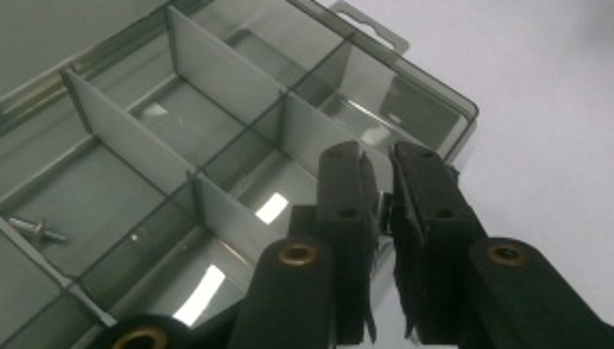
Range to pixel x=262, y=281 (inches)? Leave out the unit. 2.6
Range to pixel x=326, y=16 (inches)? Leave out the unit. 8.1
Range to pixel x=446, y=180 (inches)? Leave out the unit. 3.5
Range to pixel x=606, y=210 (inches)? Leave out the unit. 8.8
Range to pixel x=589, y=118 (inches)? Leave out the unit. 10.0
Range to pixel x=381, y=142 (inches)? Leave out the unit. 8.8
